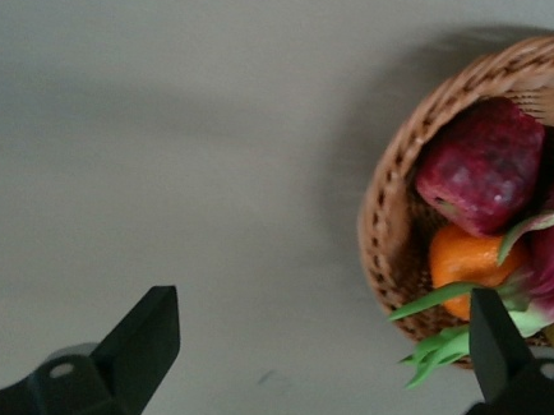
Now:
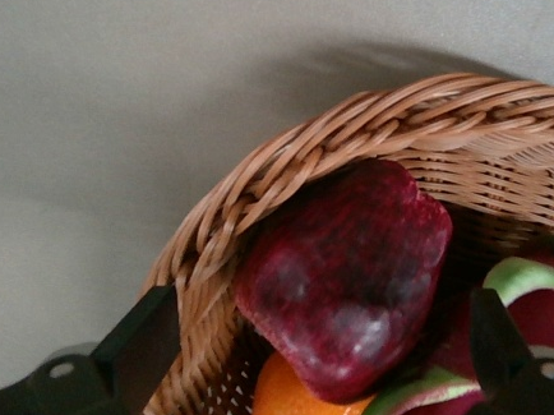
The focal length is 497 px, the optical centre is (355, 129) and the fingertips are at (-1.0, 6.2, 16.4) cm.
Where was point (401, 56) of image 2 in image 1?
[496, 33]
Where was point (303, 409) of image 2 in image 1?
[467, 250]
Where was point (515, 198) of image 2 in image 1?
out of view
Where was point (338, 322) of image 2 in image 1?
[485, 183]
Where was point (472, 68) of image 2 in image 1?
[544, 33]
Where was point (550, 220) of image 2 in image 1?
out of view
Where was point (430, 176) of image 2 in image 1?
[525, 108]
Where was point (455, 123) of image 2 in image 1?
[537, 65]
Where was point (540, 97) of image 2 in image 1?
out of view
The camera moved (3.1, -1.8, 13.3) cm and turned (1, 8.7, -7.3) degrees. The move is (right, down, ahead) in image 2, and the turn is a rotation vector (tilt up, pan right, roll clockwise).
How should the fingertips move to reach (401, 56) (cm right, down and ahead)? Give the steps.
Same point in image 1: (496, 33)
Lens distortion: small
Corrected for the turn = (496, 33) rotated by (-1, -8.7, 7.3) degrees = (427, 58)
Parallax in x = 427 - 401 = 26 px
Pixels from centre = 427 - 355 = 72 px
Depth = (focal length * move right - pixels from centre * move ahead) / parallax = (497 * 3.1 - 72 * 13.3) / 26 = (1540.7 - 957.6) / 26 = 583.1 / 26 = 22.4 cm
Right of the camera = (x - centre x) * depth / focal length = (401 - 355) * 22.4 / 497 = 2.1 cm
Down from the camera = (y - centre y) * depth / focal length = (56 - 129) * 22.4 / 497 = -3.3 cm
From the fingertips = (right, down, depth) - fingertips = (2.1, -3.3, 22.4) - (-1.0, 6.2, 16.4) = (3.1, -9.5, 6.0) cm
Between the fingers? no
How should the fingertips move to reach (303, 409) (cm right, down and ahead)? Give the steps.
Same point in image 1: (467, 250)
Lens distortion: small
Corrected for the turn = (467, 250) rotated by (-1, -8.7, 7.3) degrees = (374, 265)
Parallax in y = 265 - 409 = -144 px
Pixels from centre = 265 - 129 = 136 px
Depth = (focal length * move down - pixels from centre * move ahead) / parallax = (497 * (-1.8) - 136 * 13.3) / (-144) = (-894.6 - 1808.8) / (-144) = -2703.4 / (-144) = 18.8 cm
Right of the camera = (x - centre x) * depth / focal length = (303 - 355) * 18.8 / 497 = -2.0 cm
Down from the camera = (y - centre y) * depth / focal length = (409 - 129) * 18.8 / 497 = 10.6 cm
From the fingertips = (right, down, depth) - fingertips = (-2.0, 10.6, 18.8) - (-1.0, 6.2, 16.4) = (-1.0, 4.4, 2.4) cm
Between the fingers? no
